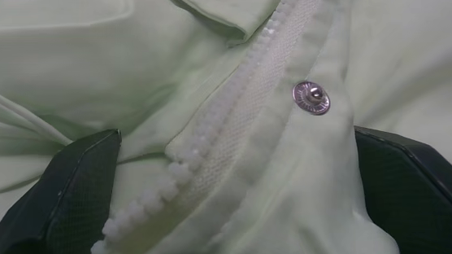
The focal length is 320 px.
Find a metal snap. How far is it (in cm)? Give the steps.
Position in the image: (313, 96)
Edges: (294, 88), (329, 107)
Span in pixels = √((329 - 294)² + (107 - 88)²) = 40 px
Actual span ≈ 1.1 cm
Depth = focal length × actual span / span in pixels = 320 × 1.1 / 40 = 8.8 cm
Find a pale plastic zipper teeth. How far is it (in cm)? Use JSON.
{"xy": [215, 114], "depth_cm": 7.7}
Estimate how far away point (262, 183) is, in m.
0.07
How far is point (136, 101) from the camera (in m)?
0.09
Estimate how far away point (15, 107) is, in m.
0.08
